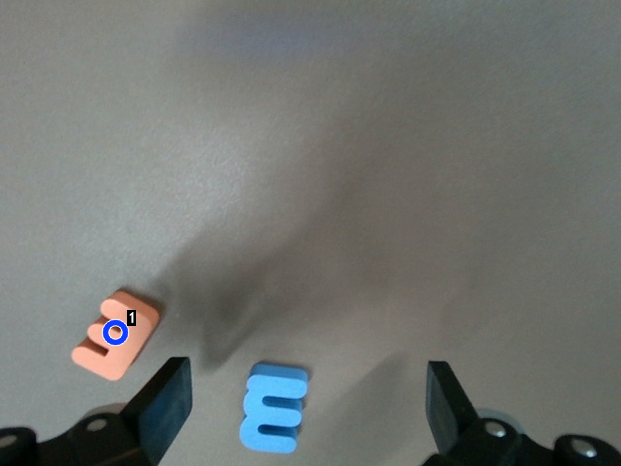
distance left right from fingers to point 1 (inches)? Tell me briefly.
About 2.8 inches left.
